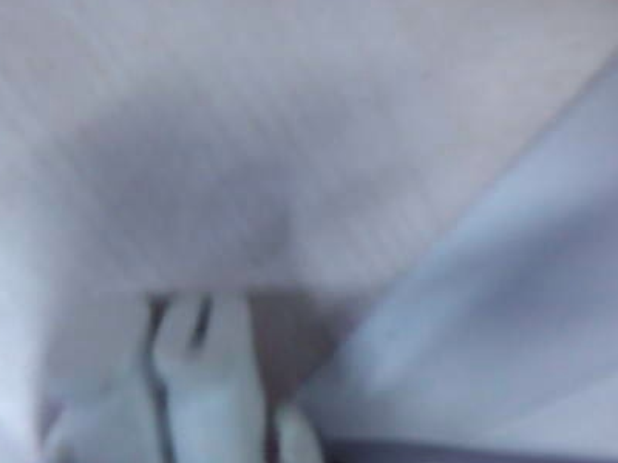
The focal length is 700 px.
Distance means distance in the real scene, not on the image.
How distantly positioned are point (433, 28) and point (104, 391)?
0.05 meters

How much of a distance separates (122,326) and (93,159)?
0.071 ft

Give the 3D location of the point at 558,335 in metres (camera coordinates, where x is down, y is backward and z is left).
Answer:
(0.013, -0.094, -0.032)

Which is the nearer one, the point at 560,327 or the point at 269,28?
the point at 269,28

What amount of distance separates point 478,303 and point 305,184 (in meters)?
0.03

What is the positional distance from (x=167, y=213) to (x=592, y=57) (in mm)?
49

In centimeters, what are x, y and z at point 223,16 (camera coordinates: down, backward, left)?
(-2.2, -7.1, 0.9)

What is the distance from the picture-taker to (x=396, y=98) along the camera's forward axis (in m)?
0.08

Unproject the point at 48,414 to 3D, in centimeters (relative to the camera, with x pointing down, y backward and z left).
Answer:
(2.6, -9.9, 3.7)

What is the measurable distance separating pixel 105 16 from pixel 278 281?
0.124ft

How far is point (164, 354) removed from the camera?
0.272 ft

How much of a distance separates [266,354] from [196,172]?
0.03m

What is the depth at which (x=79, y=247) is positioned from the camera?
0.277 feet

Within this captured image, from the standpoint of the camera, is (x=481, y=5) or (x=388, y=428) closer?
(x=481, y=5)

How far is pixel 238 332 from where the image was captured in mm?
86

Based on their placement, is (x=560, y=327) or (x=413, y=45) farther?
(x=560, y=327)

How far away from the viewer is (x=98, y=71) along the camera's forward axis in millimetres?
73

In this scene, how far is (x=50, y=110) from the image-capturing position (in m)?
0.07

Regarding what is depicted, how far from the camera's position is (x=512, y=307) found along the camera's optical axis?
0.09 meters

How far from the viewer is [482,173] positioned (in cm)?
8.1

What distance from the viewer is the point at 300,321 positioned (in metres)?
0.09
